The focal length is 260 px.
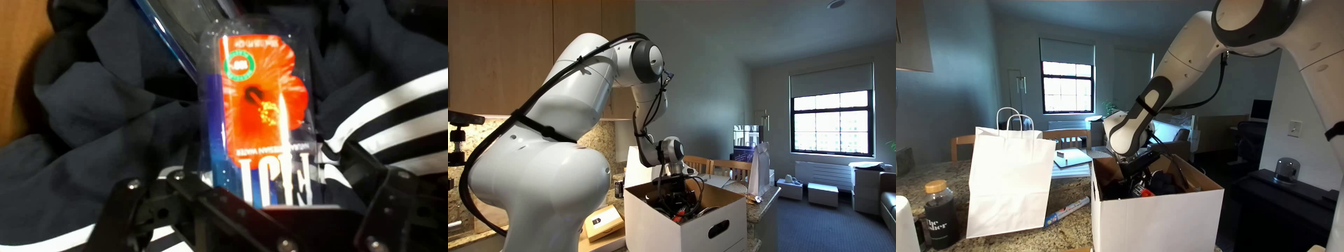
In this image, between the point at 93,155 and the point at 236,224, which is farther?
the point at 93,155

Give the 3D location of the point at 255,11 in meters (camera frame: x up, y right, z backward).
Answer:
(0.080, 0.021, -0.178)

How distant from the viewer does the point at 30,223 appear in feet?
0.493

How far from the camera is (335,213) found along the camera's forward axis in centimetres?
9.5

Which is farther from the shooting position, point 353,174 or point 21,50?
point 21,50

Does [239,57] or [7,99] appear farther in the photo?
[7,99]

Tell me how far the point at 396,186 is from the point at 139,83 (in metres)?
0.162

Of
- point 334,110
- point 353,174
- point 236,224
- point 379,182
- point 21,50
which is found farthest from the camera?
point 21,50

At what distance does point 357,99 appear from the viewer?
160mm

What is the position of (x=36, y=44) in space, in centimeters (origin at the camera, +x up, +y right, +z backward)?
(6.6, -15.2, -20.6)

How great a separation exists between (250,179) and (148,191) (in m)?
0.061

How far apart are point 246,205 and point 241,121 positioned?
0.223 feet

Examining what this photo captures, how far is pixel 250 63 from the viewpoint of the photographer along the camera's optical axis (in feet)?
0.492

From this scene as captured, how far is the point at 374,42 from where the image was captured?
15.2cm

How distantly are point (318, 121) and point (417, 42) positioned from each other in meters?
0.068

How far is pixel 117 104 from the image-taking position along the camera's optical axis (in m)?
0.168

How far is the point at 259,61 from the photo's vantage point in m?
0.150

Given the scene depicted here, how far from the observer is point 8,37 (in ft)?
0.609

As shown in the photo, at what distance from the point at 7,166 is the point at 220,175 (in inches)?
5.90

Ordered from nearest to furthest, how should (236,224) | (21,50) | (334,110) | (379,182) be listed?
(236,224)
(379,182)
(334,110)
(21,50)

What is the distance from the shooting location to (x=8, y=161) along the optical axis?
17.7 cm

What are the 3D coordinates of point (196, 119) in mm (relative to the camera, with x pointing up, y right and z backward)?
(5, -22, -196)

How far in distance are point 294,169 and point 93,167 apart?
125mm
